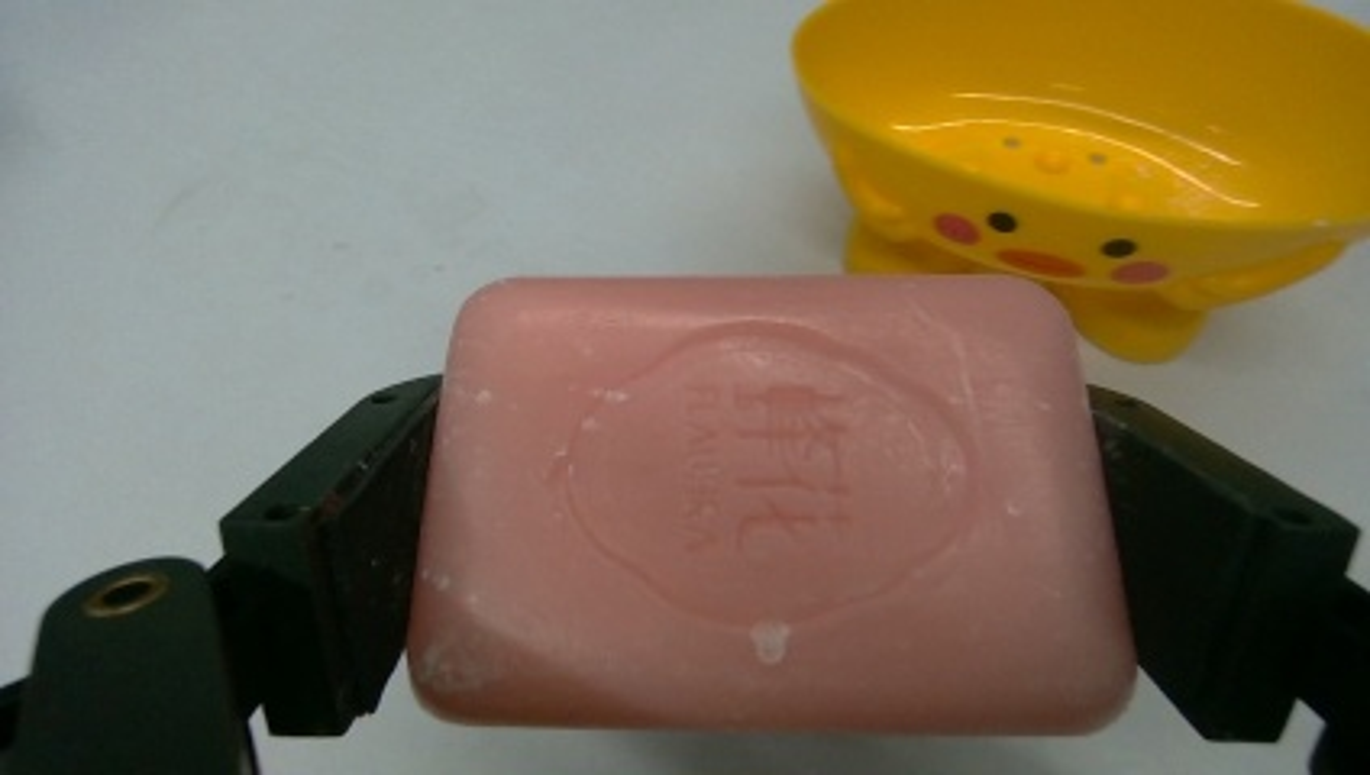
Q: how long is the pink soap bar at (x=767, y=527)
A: 7.3 cm.
